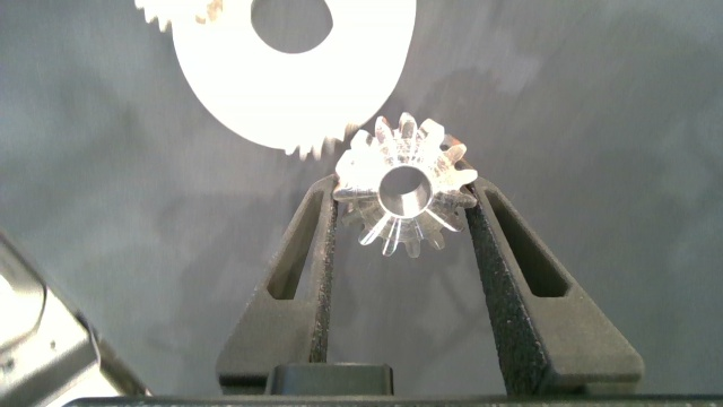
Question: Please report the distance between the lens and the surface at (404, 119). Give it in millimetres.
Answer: 106 millimetres

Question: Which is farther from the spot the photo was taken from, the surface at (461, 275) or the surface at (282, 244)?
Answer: The surface at (461, 275)

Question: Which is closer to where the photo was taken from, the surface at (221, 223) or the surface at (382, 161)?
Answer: The surface at (382, 161)

